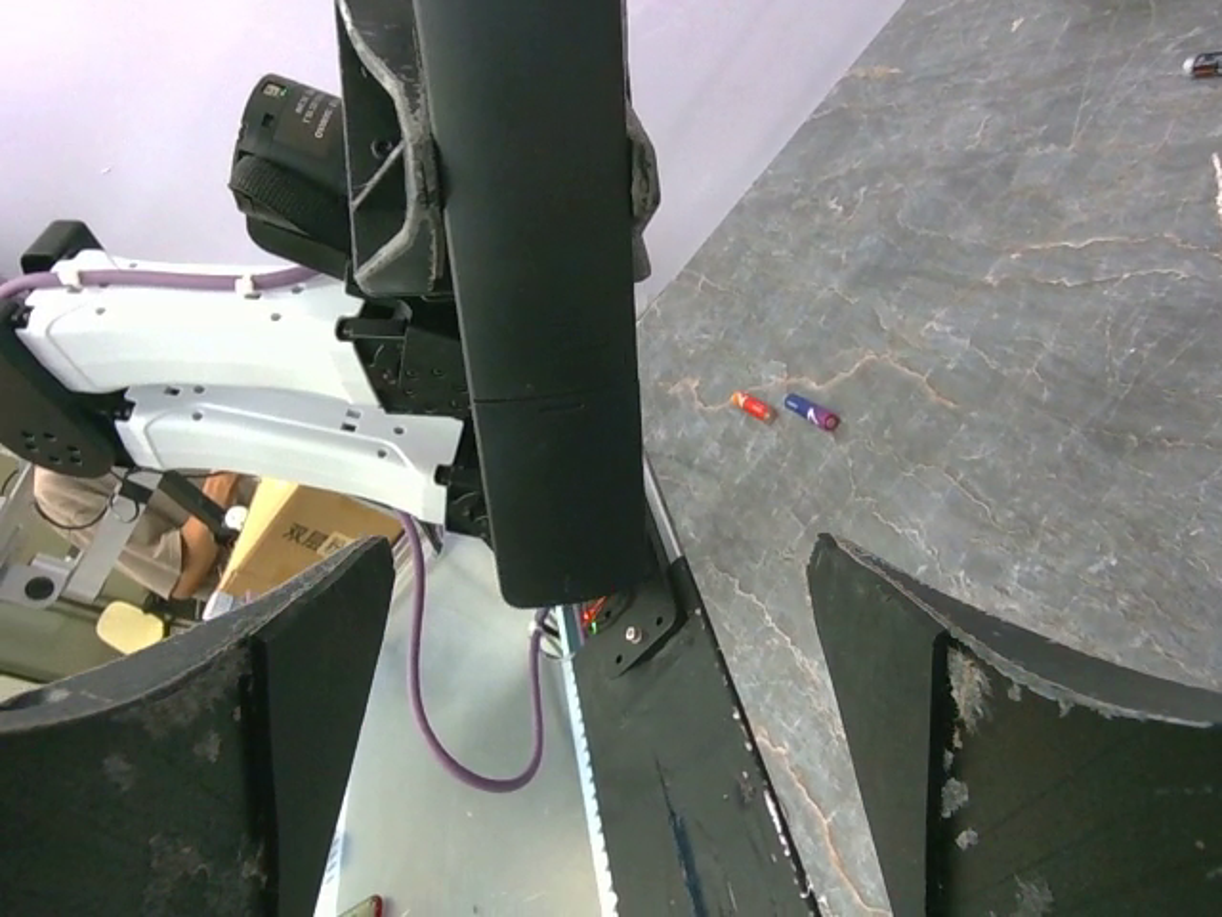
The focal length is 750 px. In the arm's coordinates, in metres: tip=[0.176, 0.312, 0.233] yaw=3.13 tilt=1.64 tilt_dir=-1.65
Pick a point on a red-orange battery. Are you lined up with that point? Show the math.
Red-orange battery: at (745, 402)
Where the gripper would land if lowered straight down: (1084, 811)
Gap right in the image ≈ -0.093 m
Gap up in the image ≈ 0.290 m
Image right, in the arm's axes = (cos(yaw), sin(yaw)) = (cos(3.13), sin(3.13)) = (-1.000, 0.012)
Image up, in the arm's axes = (-sin(yaw), cos(yaw)) = (-0.012, -1.000)
Move = gap right · image right + gap up · image up = -0.093 · (-1.000, 0.012) + 0.290 · (-0.012, -1.000) = (0.090, -0.291) m
Target = tip + move = (0.176, 0.312) + (0.090, -0.291) = (0.266, 0.021) m
Distance to move = √(0.090² + (-0.291)²) = 0.305 m
Lined up (within 0.02 m)? 0.305 ≥ 0.02, so no
